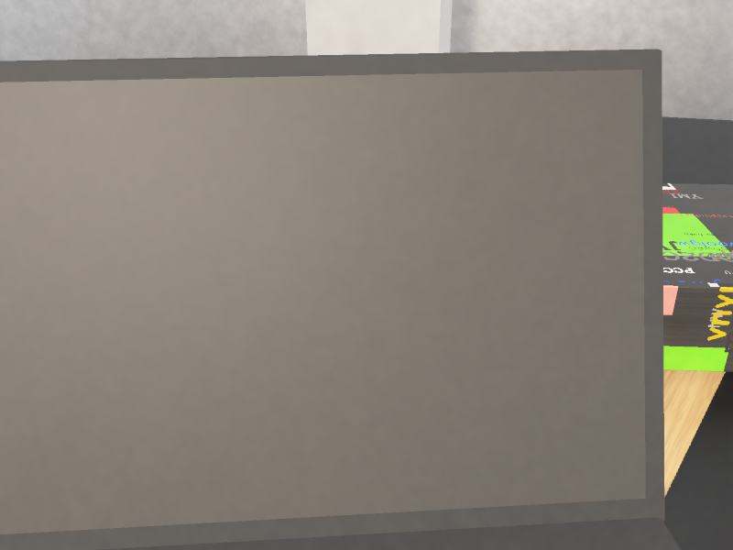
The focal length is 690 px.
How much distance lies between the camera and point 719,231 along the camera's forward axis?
487 mm

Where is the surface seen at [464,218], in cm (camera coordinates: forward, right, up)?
(30.0, 4.2, 2.4)

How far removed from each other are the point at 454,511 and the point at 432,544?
0.017 metres

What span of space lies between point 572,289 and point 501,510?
103mm

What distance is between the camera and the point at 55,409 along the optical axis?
29.4 centimetres

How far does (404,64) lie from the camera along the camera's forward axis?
29.5cm

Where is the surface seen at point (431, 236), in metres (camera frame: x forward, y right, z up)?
(0.299, 0.028, 0.016)

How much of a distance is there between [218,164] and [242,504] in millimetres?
147

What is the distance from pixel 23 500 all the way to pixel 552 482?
0.230 meters

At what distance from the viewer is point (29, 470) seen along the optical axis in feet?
0.969

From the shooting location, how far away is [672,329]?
424 mm

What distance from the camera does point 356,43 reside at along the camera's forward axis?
7.196 feet

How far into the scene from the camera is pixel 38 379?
29.3cm

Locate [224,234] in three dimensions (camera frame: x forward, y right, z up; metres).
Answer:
(0.294, -0.060, 0.017)

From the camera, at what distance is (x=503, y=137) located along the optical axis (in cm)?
29.9

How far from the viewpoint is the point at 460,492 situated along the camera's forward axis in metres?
0.307

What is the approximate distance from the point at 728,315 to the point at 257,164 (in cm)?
30.1

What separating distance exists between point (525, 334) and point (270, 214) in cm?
12.3
